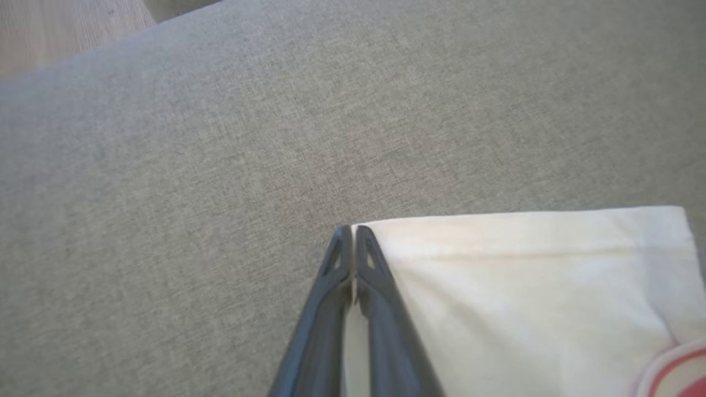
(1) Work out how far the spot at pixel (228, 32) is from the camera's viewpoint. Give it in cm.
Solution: 10.8 centimeters or so.
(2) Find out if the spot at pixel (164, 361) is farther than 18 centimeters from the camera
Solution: nope
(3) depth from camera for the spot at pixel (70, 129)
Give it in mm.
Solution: It's about 95 millimeters away.
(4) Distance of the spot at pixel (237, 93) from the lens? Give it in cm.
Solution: About 9.8 centimeters.
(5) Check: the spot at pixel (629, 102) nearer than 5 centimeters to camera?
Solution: nope
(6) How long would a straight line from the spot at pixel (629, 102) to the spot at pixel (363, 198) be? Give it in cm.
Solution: About 12.4 centimeters, straight-line.
